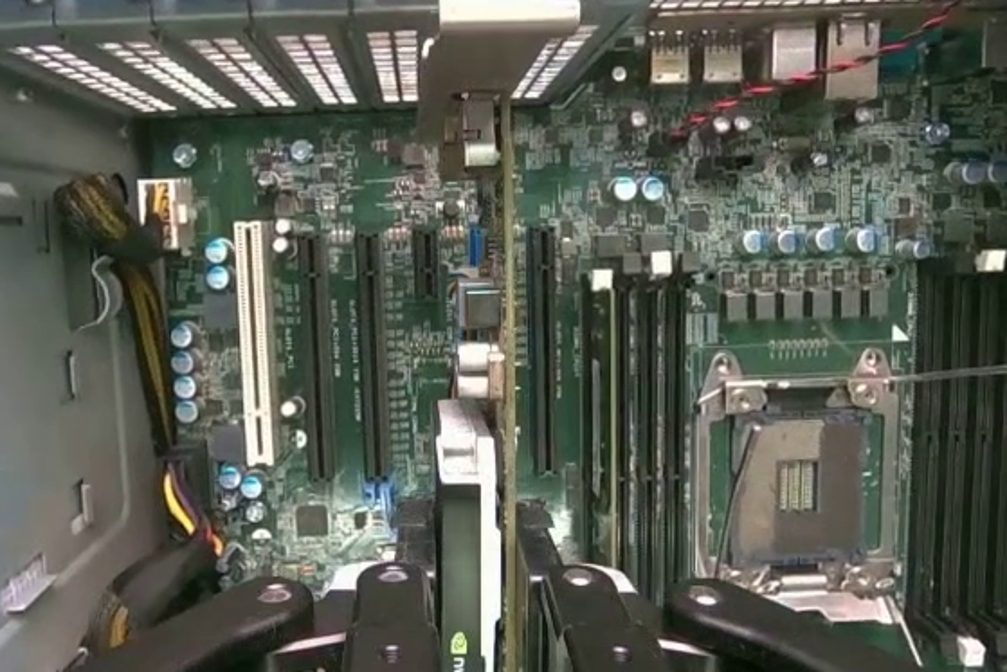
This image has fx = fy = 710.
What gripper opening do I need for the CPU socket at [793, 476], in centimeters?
7.8 cm
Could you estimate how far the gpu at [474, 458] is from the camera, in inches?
5.5 in
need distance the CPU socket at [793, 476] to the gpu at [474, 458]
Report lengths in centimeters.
18.3 cm
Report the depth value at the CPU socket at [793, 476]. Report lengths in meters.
0.266 m
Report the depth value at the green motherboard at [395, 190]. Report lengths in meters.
0.257 m
